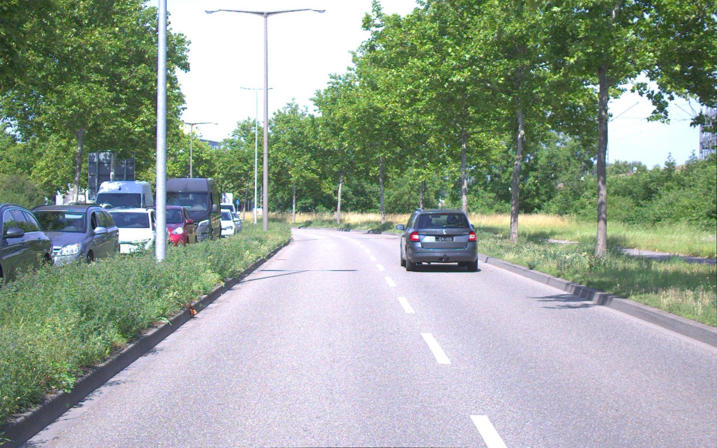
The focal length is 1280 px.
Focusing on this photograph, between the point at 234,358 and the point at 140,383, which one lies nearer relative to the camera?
the point at 140,383

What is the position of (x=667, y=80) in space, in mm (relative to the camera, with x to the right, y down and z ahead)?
(6664, -2966, 27418)

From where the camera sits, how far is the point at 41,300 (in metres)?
13.9

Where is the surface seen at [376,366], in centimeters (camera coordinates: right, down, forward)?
(20, 143, 1259)

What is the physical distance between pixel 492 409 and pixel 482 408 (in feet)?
0.25

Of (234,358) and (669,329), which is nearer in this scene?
(234,358)

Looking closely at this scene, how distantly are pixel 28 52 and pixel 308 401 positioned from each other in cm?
2509

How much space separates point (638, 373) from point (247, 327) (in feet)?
20.1

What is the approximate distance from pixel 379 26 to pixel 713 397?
117ft

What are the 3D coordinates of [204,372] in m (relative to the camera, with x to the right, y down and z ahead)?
(-1.43, 1.44, 12.12)

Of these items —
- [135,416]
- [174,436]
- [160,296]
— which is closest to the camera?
[174,436]

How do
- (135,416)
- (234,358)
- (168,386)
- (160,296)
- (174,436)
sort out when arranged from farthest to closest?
(160,296) → (234,358) → (168,386) → (135,416) → (174,436)

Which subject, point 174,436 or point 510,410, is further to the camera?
point 510,410

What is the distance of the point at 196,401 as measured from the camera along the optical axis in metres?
10.3

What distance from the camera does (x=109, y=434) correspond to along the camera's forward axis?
8.77 metres

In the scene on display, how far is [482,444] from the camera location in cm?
846

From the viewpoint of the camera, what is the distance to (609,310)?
19.4m

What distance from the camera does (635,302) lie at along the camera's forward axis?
18658 millimetres

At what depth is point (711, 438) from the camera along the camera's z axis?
8.70 m

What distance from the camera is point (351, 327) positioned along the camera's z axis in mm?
16595

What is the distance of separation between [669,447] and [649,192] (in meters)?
67.1

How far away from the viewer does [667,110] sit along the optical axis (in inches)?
1091

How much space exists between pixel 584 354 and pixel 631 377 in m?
1.83
